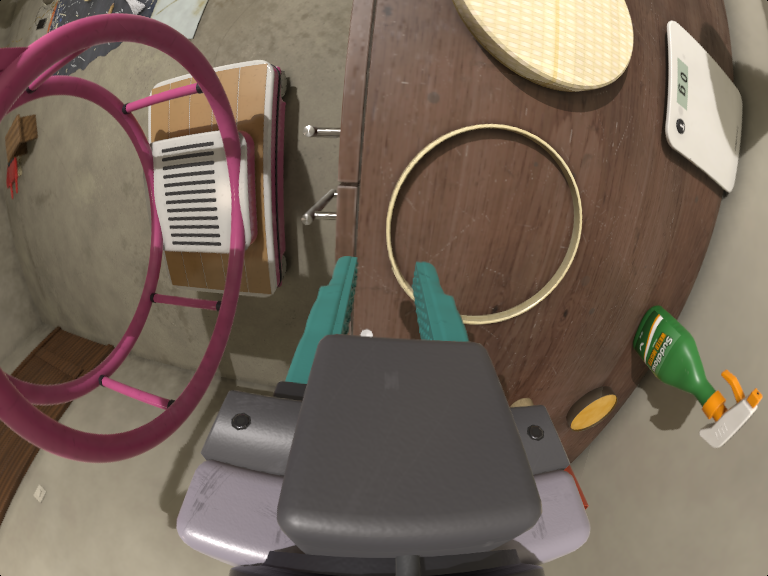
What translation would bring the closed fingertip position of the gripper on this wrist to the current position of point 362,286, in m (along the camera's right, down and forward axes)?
(-0.022, 0.008, 0.110)

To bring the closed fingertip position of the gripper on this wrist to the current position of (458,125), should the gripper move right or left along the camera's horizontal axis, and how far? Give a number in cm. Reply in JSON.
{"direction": "right", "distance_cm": 6.0}

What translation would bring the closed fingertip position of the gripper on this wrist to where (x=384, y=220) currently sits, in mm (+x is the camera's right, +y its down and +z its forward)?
(-1, -49, 78)

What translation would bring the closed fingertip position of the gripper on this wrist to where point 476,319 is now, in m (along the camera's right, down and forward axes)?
(0.095, 0.042, 0.119)

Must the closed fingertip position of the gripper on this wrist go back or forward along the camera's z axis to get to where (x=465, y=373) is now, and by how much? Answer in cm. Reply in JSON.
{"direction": "back", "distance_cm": 12.5}

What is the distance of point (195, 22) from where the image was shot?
598 millimetres

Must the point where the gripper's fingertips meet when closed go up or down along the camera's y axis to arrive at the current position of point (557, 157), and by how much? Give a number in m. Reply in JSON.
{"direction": "up", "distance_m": 0.105}

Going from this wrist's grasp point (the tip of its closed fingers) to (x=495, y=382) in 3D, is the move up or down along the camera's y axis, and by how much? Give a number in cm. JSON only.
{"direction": "down", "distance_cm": 2.4}

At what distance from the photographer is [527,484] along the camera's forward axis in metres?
0.03

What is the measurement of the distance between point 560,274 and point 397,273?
17.1 centimetres

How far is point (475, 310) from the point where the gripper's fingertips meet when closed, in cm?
15.9

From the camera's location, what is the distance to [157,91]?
0.59 metres

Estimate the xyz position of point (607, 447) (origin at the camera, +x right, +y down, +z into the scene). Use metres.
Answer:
(0.475, 0.339, 0.417)

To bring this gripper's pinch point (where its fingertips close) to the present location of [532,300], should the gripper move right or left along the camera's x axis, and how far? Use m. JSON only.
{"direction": "right", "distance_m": 0.157}

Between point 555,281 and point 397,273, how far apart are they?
6.56 inches

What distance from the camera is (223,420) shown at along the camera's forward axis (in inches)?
2.06

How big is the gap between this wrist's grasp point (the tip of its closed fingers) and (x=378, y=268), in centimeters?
10.1

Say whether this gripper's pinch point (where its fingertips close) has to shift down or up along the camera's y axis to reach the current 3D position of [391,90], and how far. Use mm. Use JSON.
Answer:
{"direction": "up", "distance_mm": 148}

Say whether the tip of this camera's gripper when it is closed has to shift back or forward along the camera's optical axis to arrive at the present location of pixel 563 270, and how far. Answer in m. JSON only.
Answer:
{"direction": "forward", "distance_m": 0.089}

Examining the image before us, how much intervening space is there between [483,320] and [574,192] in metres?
0.16
